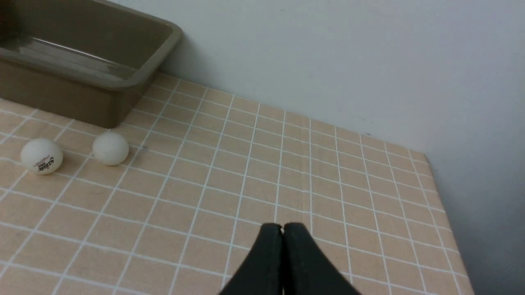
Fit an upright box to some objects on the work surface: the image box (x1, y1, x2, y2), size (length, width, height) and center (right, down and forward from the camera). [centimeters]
1. white ball: [21, 138, 63, 175]; [3.8, 2.8, 3.6]; [-24.0, 1.5, 41.4] cm
2. white ball: [92, 132, 129, 166]; [3.8, 2.5, 3.6]; [-18.1, 0.6, 45.1] cm

